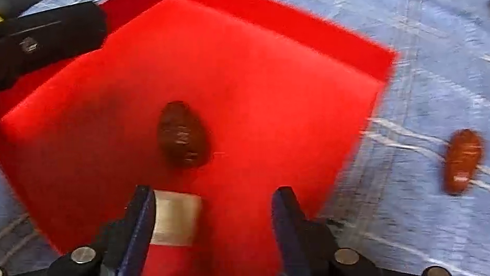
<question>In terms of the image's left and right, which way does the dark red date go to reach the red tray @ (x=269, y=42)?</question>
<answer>Right</answer>
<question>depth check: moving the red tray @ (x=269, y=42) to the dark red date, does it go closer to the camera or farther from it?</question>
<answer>Closer</answer>
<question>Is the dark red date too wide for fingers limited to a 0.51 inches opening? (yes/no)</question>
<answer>Yes</answer>
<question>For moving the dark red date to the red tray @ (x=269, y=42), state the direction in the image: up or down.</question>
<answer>Up</answer>
